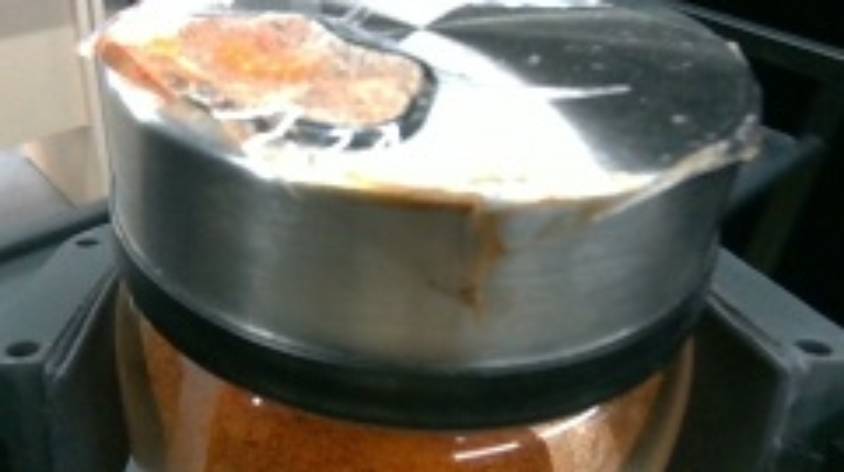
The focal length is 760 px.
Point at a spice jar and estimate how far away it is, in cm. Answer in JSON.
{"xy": [429, 138], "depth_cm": 5.4}
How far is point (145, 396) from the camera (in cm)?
7.7
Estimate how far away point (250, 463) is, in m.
0.065
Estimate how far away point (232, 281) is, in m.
0.056
